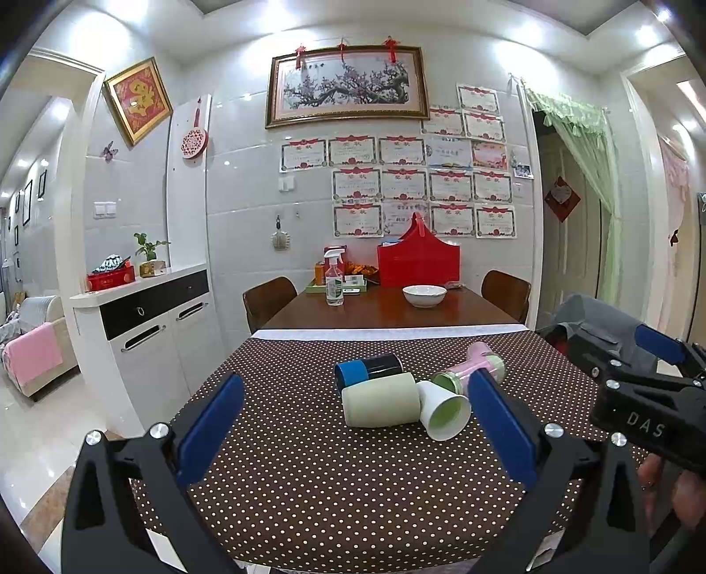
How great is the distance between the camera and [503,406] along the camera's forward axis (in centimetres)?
8.2

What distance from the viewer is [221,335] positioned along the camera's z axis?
1707 millimetres

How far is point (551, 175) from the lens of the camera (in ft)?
6.096

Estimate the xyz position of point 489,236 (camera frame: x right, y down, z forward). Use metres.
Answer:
(0.795, -0.351, 1.451)

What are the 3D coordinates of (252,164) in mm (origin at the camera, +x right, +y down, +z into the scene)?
(-624, -797, 1432)

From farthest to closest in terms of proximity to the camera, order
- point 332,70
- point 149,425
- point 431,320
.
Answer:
point 332,70 > point 149,425 > point 431,320

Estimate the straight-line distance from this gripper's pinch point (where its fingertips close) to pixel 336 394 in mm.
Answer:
373

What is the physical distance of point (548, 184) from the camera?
1.933m

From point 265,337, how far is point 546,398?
27.97 inches

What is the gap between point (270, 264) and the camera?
156.6 cm

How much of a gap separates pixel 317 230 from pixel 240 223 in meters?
0.492

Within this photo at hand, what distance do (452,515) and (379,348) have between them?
46.2cm

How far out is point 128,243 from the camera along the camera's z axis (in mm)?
1153

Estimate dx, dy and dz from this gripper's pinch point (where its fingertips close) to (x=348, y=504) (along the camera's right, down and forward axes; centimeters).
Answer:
(-0.8, 20.1, 11.0)

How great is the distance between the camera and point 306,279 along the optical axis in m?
1.575

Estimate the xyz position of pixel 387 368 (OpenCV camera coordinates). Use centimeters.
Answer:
(5.5, 12.5, 45.0)

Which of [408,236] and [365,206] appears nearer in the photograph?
[408,236]

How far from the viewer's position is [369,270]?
1.427 m

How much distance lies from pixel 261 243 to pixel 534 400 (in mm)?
1537

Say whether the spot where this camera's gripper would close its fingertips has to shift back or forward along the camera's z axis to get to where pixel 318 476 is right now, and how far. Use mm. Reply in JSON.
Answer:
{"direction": "forward", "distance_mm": 156}

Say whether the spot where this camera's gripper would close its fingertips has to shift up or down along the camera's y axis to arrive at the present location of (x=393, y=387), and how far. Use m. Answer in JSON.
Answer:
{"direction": "down", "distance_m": 0.095}

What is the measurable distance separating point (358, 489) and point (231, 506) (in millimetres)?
155

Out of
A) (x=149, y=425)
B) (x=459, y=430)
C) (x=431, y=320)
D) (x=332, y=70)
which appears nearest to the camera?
(x=459, y=430)

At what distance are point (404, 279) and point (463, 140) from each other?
92.3 cm

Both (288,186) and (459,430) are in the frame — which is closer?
(459,430)

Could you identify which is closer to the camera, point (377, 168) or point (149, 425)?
point (149, 425)

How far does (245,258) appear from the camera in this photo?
5.143 feet
